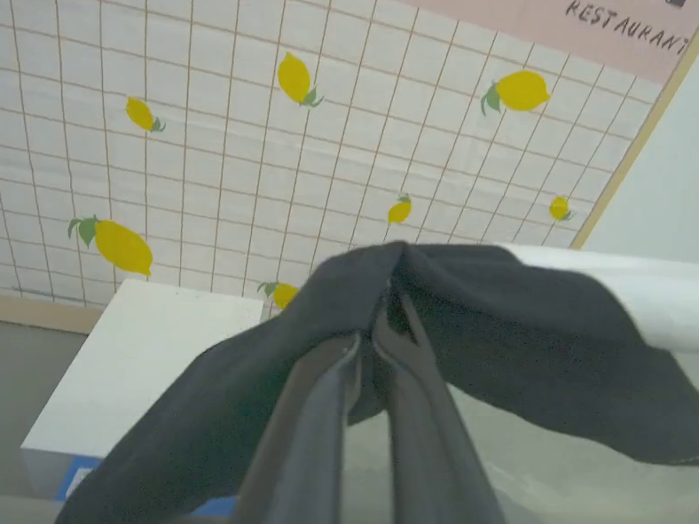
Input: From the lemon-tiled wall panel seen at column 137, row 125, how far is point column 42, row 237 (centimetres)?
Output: roughly 24.8 centimetres
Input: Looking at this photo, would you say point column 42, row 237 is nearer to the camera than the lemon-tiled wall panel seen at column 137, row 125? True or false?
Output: false
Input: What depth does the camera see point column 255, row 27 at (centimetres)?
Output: roughly 48.7 centimetres
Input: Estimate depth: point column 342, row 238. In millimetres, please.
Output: roughly 660 millimetres
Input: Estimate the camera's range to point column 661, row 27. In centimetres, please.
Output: roughly 51.1 centimetres
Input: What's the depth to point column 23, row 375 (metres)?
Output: roughly 0.667 metres
